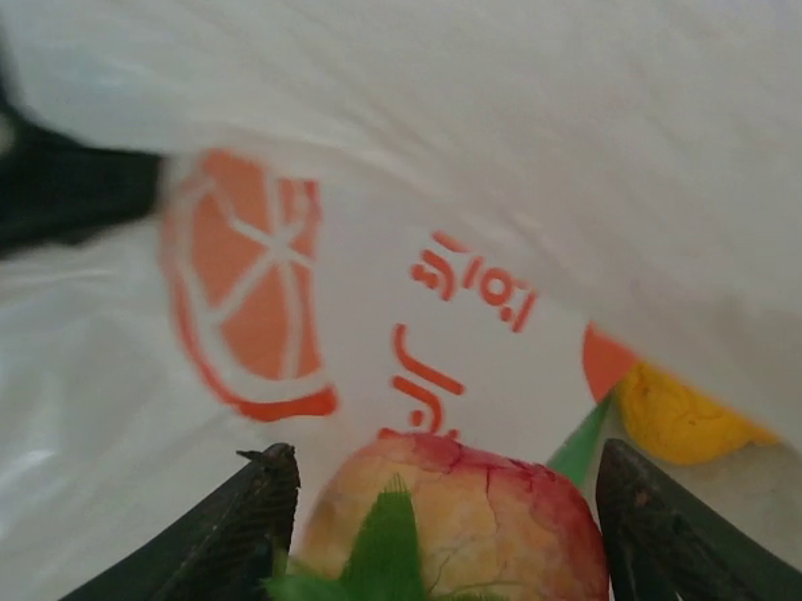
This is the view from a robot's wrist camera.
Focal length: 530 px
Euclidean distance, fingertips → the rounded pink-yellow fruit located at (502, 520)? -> 21 mm
